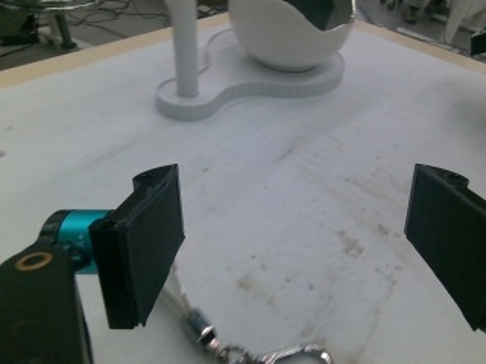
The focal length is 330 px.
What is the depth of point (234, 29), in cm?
34.5
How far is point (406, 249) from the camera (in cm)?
22.4
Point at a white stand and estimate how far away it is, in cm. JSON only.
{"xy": [236, 78], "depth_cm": 34.2}
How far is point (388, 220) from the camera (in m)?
0.241
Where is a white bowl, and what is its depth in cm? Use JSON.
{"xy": [290, 43], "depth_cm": 32.1}
